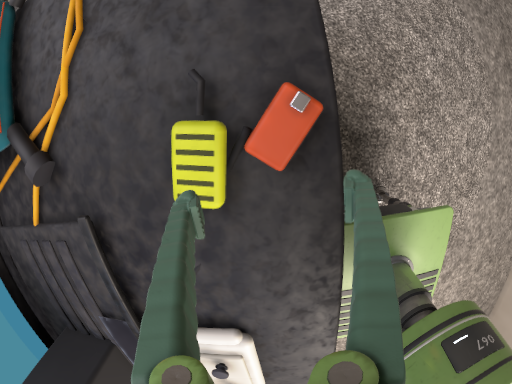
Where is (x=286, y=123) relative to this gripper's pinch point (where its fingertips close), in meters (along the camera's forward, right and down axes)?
(0.143, 0.034, -0.119)

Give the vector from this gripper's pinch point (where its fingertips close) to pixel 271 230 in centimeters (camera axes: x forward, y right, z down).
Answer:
(24.2, 1.6, 7.1)

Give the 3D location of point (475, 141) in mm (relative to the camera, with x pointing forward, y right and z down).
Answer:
(1019, 1389, -319)

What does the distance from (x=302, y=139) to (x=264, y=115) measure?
75 millimetres

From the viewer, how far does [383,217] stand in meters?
0.692

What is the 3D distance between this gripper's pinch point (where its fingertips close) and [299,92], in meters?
0.210

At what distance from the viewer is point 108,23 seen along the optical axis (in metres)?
0.359

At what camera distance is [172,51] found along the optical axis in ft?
1.245

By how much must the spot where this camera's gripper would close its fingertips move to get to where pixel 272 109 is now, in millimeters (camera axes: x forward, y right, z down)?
(138, 11, -142)

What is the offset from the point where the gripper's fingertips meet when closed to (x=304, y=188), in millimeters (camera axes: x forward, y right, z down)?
(210, 76, -13)

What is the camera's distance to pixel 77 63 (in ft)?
1.277

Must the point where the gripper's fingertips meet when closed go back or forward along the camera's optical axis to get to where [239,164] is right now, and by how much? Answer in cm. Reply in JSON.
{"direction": "forward", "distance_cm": 20.6}

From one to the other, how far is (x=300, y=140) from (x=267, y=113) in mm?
71

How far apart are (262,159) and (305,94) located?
0.429 feet

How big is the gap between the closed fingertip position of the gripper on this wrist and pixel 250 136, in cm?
19.0

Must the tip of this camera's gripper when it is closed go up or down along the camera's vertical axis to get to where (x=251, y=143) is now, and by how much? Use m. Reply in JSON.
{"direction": "up", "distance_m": 0.088}

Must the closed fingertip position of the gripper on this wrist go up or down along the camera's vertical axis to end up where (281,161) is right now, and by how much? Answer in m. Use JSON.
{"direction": "up", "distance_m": 0.058}

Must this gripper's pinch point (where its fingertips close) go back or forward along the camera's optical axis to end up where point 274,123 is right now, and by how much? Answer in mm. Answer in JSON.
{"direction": "forward", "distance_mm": 144}

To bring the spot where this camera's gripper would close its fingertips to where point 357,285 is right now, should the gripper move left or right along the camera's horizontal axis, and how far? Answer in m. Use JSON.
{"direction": "right", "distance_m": 0.025}

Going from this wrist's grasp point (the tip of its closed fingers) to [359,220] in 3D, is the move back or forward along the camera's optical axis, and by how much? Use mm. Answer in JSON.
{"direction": "back", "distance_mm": 100}
